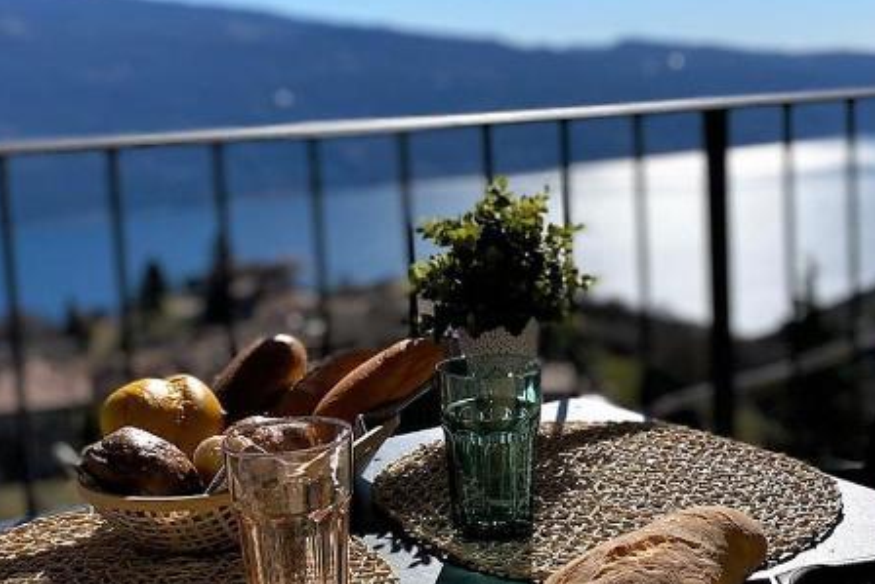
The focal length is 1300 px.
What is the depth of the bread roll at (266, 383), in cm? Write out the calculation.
Opposite edges: (226, 417), (301, 342)
Physical size ≈ 11.1 cm
Size in the image = √((301 − 226)² + (417 − 342)²) = 106 px
Depth = focal length × physical size ÷ size in the image = 1300 × 11.1 ÷ 106 = 136.1 cm
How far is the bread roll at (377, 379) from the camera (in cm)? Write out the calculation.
Opposite edges: (319, 417), (434, 340)
Physical size ≈ 14.0 cm
Size in the image = √((434 − 319)² + (417 − 340)²) = 138 px
Depth = focal length × physical size ÷ size in the image = 1300 × 14.0 ÷ 138 = 131.9 cm
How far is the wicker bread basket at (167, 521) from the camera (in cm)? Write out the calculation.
Opposite edges: (93, 512), (237, 521)
Physical size ≈ 12.2 cm
Size in the image = √((237 − 93)² + (521 − 512)²) = 144 px
Depth = focal length × physical size ÷ size in the image = 1300 × 12.2 ÷ 144 = 110.1 cm
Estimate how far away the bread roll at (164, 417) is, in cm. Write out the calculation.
Opposite edges: (107, 396), (226, 426)
Physical size ≈ 11.7 cm
Size in the image = √((226 − 107)² + (426 − 396)²) = 123 px
Depth = focal length × physical size ÷ size in the image = 1300 × 11.7 ÷ 123 = 123.7 cm
